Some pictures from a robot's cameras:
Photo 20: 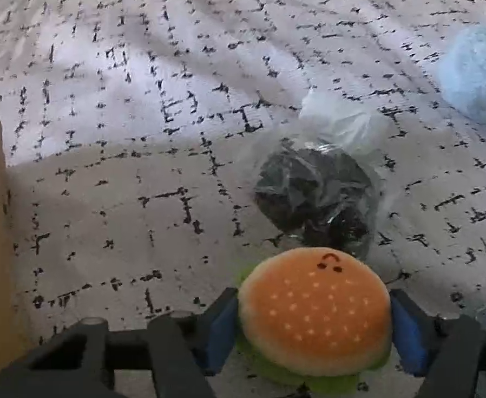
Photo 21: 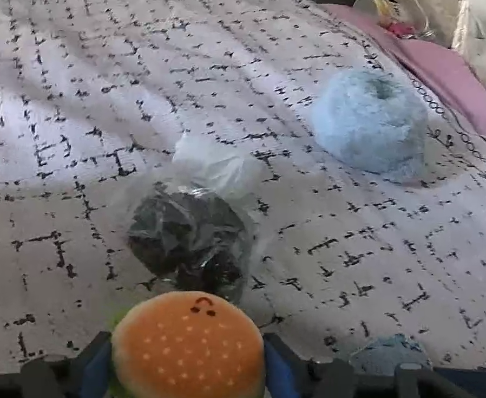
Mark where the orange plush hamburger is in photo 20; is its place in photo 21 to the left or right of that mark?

Left

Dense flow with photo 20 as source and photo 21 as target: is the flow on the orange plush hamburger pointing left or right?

Left

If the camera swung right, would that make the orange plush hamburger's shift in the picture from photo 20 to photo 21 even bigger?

Yes

